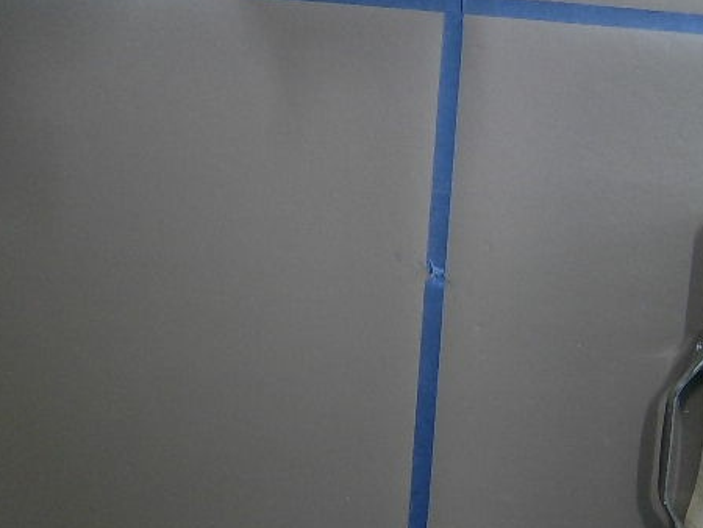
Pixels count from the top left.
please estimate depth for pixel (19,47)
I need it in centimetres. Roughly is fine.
35 cm

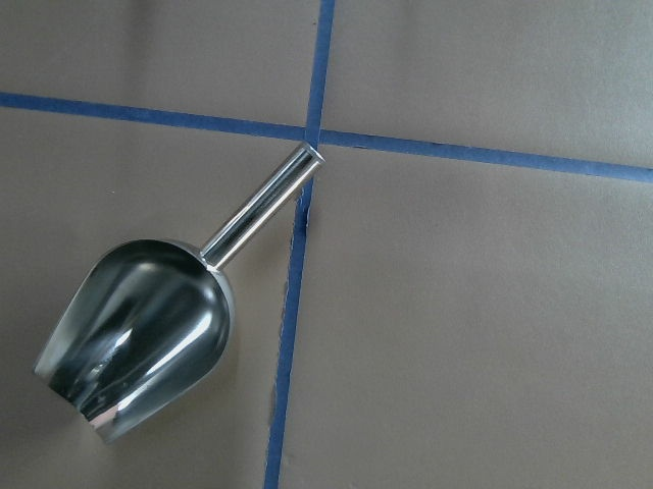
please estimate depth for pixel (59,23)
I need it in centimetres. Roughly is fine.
33 cm

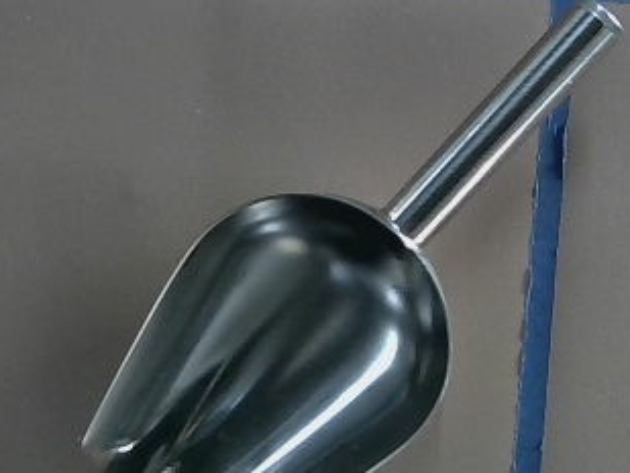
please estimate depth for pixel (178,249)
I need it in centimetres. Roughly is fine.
36 cm

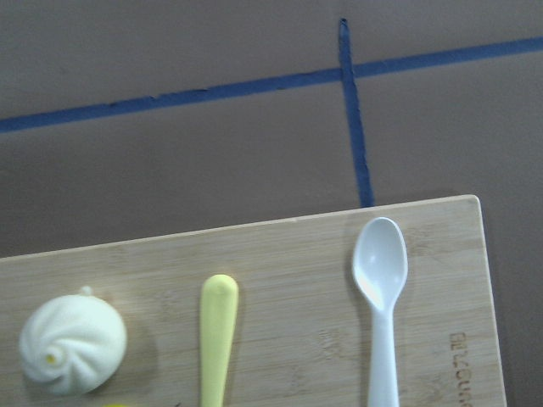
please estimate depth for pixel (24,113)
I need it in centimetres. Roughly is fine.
27 cm

